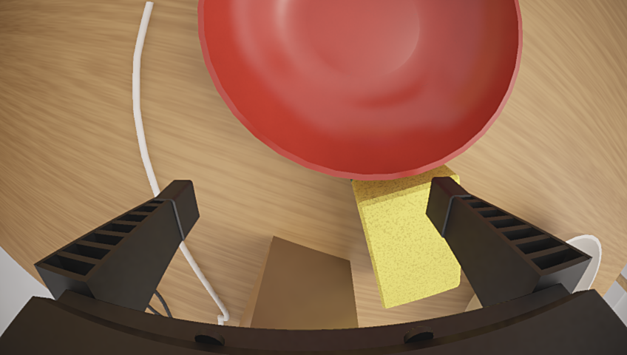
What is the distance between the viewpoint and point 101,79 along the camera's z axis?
5.52 inches

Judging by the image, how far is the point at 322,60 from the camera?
5.30 inches

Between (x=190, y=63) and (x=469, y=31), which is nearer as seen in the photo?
(x=469, y=31)

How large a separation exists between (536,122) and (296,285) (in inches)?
7.95

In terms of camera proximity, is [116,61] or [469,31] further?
[116,61]

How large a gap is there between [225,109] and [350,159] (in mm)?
81

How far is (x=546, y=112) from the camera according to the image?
141 millimetres

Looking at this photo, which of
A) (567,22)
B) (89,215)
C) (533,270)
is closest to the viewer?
(533,270)

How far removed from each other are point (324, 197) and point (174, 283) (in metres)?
0.16

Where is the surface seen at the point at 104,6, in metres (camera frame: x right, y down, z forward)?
(-0.148, -0.121, 0.119)

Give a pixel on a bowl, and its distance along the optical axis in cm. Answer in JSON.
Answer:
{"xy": [364, 78], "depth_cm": 13.8}

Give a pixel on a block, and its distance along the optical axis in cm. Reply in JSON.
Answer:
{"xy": [301, 291], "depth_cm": 14.5}

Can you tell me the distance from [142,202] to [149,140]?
0.05 meters

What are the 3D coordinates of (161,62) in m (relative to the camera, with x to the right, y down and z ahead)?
(-0.096, -0.072, 0.138)

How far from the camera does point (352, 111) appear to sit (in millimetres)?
140

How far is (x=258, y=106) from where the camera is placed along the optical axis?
0.12 m

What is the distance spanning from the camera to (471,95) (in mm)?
120

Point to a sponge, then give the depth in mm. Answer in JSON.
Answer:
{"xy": [405, 237], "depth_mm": 135}

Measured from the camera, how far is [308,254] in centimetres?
17.9

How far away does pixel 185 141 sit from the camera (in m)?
0.16
